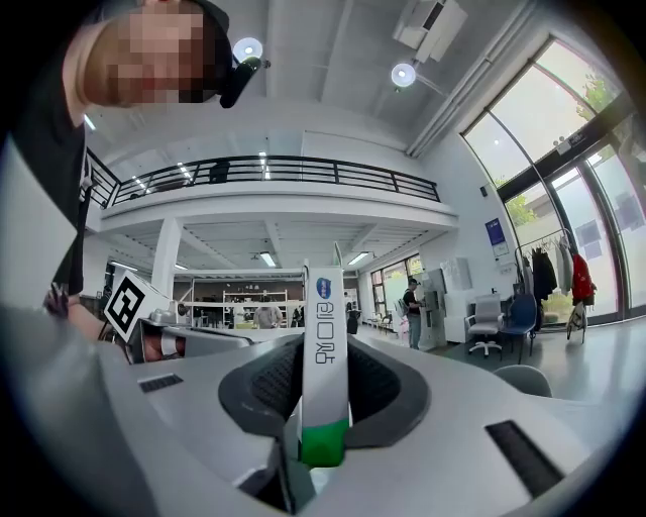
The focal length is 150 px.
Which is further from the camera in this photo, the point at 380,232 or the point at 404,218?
the point at 380,232

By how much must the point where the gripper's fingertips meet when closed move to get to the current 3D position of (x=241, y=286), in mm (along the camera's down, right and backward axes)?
(1057, -3801, -6237)

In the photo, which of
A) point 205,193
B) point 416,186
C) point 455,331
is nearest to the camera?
point 205,193

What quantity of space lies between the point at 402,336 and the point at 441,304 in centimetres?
186.8

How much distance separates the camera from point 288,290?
6429mm

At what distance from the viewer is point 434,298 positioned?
2.977 meters

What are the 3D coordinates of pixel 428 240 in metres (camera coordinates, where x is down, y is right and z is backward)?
(-0.566, 2.765, -3.649)

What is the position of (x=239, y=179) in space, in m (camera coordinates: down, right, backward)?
(-1.467, -1.531, -2.305)

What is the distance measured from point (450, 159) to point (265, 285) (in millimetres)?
7592

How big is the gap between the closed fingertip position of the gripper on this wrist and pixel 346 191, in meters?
2.382

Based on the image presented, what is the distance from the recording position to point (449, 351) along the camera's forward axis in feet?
6.769

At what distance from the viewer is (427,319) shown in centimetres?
315.3

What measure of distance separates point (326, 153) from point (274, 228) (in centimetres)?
212.9

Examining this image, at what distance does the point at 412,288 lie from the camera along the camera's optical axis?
10.697ft

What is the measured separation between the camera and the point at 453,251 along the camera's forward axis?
9.537 feet

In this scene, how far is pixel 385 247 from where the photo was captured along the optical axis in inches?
183.44

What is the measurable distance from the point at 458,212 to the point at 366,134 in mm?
2967

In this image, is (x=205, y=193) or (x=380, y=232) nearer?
(x=205, y=193)

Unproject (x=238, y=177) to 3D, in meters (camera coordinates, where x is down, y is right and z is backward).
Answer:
(-1.549, -1.596, -2.360)

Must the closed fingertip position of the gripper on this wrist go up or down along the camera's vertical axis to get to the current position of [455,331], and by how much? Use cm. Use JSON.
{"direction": "down", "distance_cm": 135.1}

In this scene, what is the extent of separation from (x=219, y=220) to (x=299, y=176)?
1.573 m

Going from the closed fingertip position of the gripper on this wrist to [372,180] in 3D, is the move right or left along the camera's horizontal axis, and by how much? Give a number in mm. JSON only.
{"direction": "right", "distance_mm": 951}

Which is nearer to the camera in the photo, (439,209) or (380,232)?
(439,209)

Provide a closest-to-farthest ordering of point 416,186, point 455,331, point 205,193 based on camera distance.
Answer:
1. point 205,193
2. point 455,331
3. point 416,186

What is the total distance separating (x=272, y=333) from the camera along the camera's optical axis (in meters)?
1.930

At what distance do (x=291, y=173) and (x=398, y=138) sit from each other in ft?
10.947

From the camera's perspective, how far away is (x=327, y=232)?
336.2 cm
